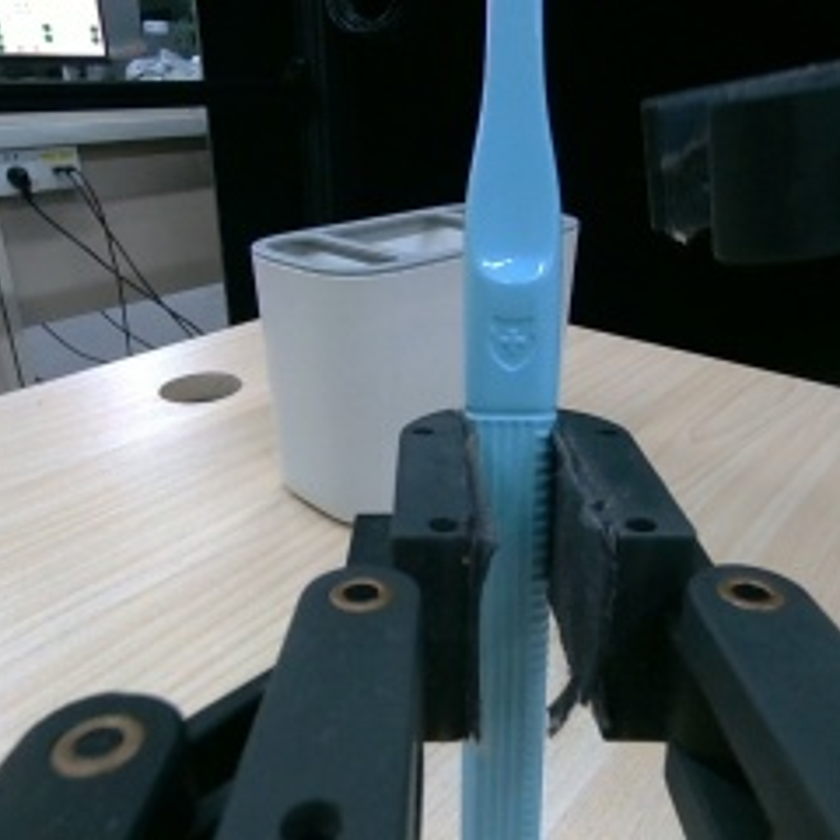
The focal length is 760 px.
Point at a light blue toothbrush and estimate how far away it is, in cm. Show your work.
Location: (512, 225)
Endpoints: (469, 419), (553, 420)
Size in the image = √((553 - 469)² + (420 - 419)²) = 84 px
Physical size ≈ 1.0 cm
Distance from the camera = focal length · physical size / size in the image = 760 · 1.0 / 84 = 9.0 cm
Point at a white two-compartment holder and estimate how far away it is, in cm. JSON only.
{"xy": [358, 278], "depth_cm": 27.2}
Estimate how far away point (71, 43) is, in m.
1.658
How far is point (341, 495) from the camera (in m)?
0.322
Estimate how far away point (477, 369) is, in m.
0.091
